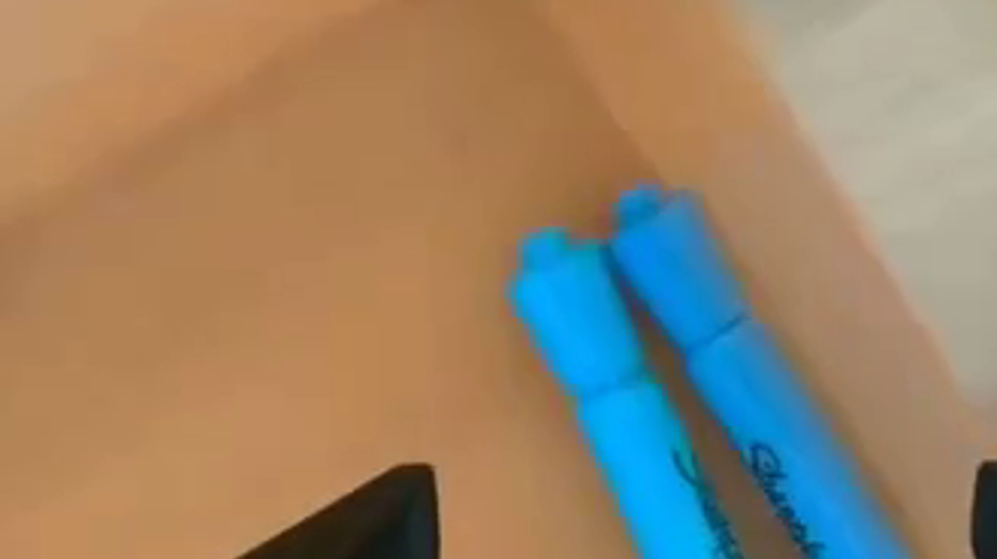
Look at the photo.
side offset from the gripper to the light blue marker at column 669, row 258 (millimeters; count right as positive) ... -3
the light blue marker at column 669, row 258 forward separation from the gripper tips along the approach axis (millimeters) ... 68
